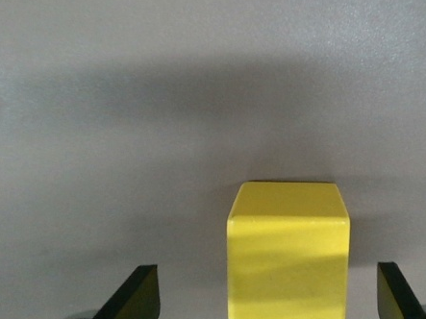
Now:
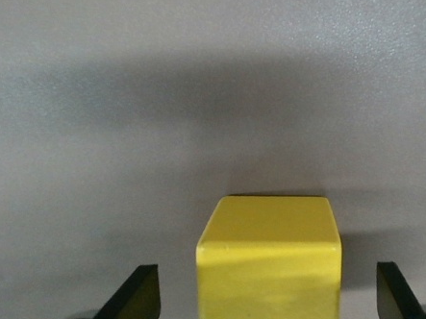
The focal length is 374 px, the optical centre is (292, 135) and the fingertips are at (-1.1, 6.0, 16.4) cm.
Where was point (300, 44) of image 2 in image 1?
[314, 49]
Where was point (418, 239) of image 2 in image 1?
[416, 222]
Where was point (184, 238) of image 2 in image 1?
[209, 219]
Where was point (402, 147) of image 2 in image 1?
[402, 140]
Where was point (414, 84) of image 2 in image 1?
[413, 84]
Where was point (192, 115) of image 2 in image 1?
[218, 111]
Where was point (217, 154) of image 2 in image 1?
[239, 145]
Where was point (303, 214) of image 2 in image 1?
[316, 196]
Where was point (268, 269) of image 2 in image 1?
[288, 239]
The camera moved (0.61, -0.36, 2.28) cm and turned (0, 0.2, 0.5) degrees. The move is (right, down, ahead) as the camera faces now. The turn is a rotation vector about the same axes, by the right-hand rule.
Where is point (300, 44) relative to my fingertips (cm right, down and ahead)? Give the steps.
In image 1: (314, 49)
Lens distortion: small
Corrected for the turn = (314, 49) rotated by (0, -0.2, -0.5) degrees = (312, 49)
Shift in x = 312 - 300 = 12 px
Pixels from centre = 312 - 292 = 20 px
Depth = (focal length * move right - pixels from centre * move ahead) / shift = (374 * 0.61 - 20 * 2.28) / 12 = (228.14 - 45.6) / 12 = 182.54 / 12 = 15.2 cm
Right of the camera = (x - centre x) * depth / focal length = (300 - 292) * 15.2 / 374 = 0.3 cm
Down from the camera = (y - centre y) * depth / focal length = (44 - 135) * 15.2 / 374 = -3.7 cm
From the fingertips = (right, down, depth) - fingertips = (0.3, -3.7, 15.2) - (-1.1, 6.0, 16.4) = (1.4, -9.7, -1.2) cm
Would closing now pinch that exact spot? no
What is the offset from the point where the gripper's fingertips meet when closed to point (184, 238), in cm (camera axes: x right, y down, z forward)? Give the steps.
In image 1: (209, 219)
Lens distortion: small
Corrected for the turn = (209, 219) rotated by (0, -0.2, -0.5) degrees = (208, 220)
Shift in x = 208 - 184 = 24 px
Pixels from centre = 208 - 292 = -84 px
Depth = (focal length * move right - pixels from centre * move ahead) / shift = (374 * 0.61 - (-84) * 2.28) / 24 = (228.14 - (-191.52)) / 24 = 419.66 / 24 = 17.5 cm
Right of the camera = (x - centre x) * depth / focal length = (184 - 292) * 17.5 / 374 = -5.1 cm
Down from the camera = (y - centre y) * depth / focal length = (238 - 135) * 17.5 / 374 = 4.8 cm
From the fingertips = (right, down, depth) - fingertips = (-5.1, 4.8, 17.5) - (-1.1, 6.0, 16.4) = (-4.0, -1.2, 1.1) cm
Would closing now pinch that exact spot? maybe
